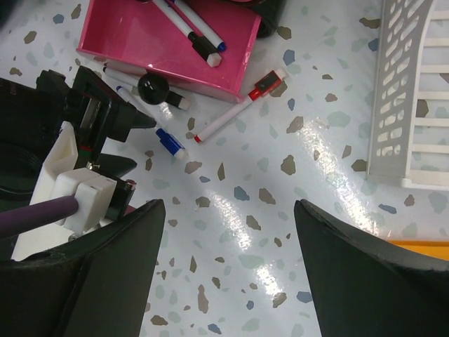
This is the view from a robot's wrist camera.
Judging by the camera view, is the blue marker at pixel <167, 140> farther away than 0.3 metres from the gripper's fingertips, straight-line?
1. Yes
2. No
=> 2
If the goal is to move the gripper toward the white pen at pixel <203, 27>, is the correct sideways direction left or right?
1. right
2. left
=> 2
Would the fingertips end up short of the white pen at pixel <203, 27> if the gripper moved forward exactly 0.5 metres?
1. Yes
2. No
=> 2
